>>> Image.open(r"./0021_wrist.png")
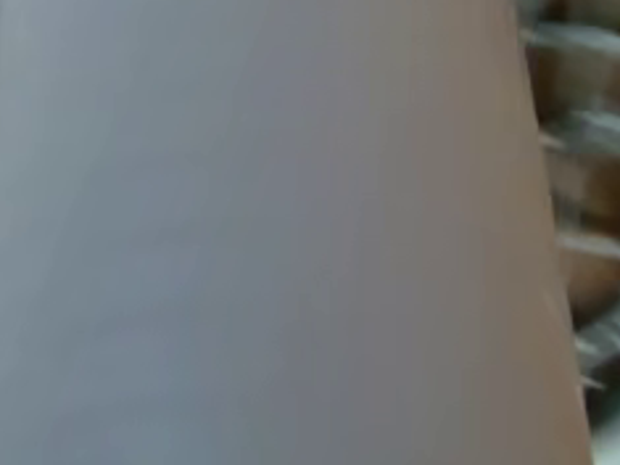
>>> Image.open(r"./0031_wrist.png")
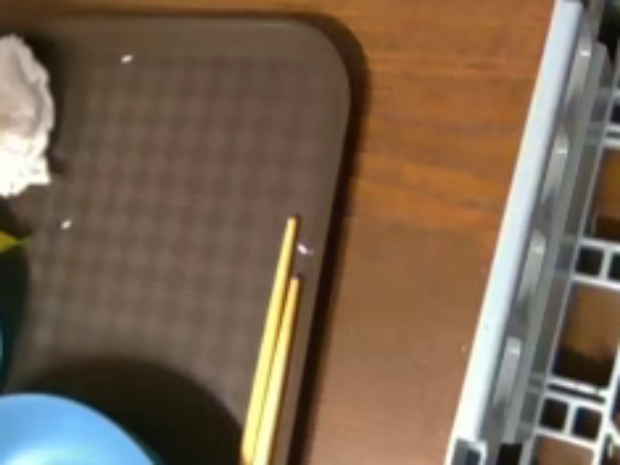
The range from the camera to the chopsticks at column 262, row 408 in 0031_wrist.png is 0.42 metres.
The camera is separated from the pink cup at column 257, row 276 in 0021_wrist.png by 0.07 metres.
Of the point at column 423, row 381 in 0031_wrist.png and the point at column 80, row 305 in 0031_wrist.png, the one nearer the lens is the point at column 423, row 381 in 0031_wrist.png.
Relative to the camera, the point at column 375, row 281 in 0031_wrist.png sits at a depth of 0.42 metres.
